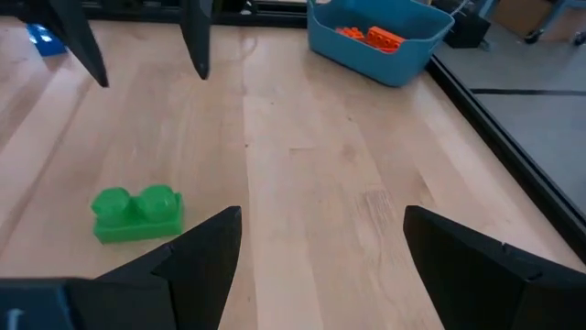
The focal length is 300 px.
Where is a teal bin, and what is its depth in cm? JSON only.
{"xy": [409, 18], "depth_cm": 47.2}
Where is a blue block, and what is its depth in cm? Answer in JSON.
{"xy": [49, 46], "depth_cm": 38.9}
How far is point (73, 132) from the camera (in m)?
0.308
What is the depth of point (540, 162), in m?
1.707
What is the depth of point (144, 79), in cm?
38.2
